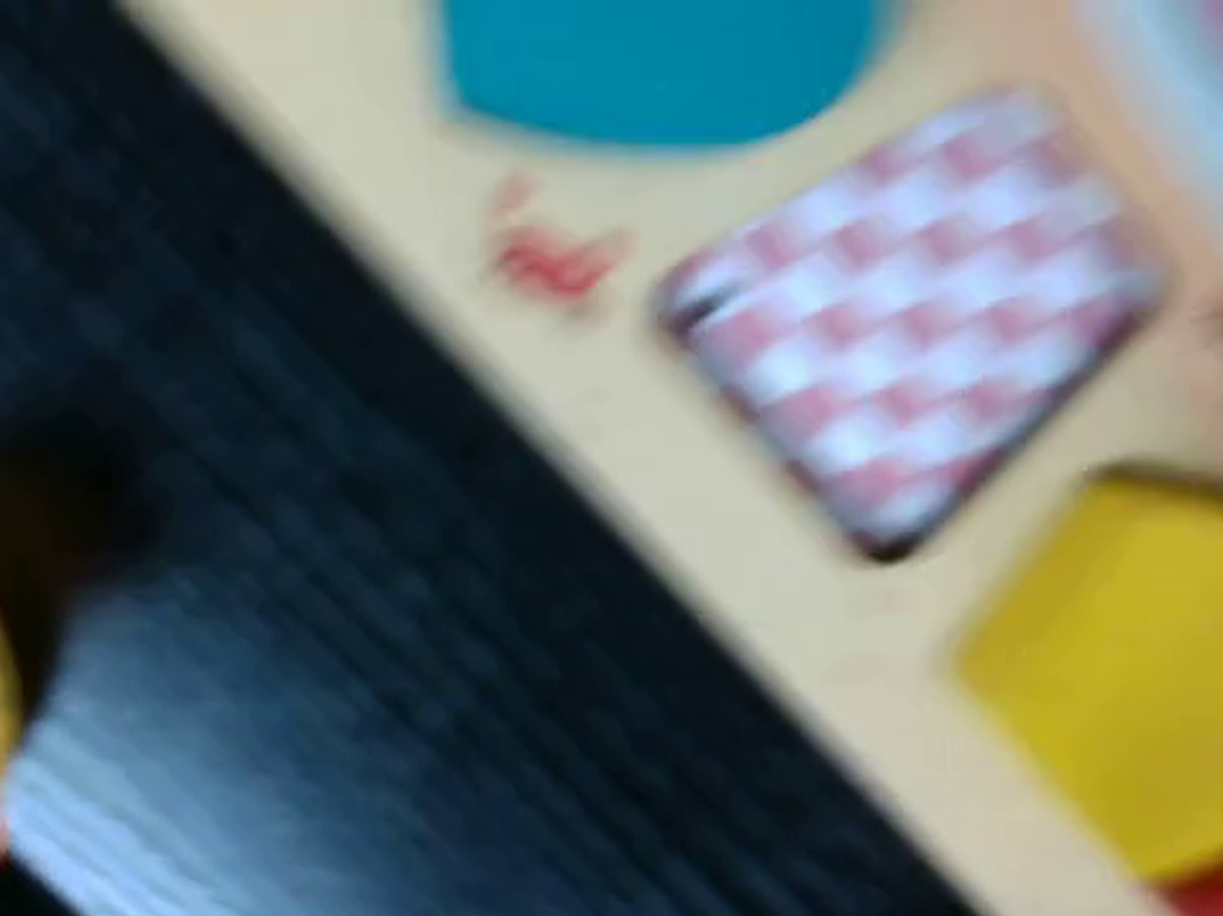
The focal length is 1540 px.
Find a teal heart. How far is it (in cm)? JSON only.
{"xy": [620, 70], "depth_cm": 11.1}
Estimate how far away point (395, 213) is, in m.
0.121
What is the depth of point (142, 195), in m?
0.126
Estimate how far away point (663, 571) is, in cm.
13.7
